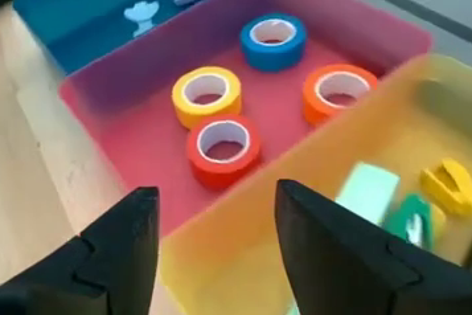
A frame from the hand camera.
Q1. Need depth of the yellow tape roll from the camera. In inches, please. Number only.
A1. 15.8

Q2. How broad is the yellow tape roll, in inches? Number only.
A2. 2.4

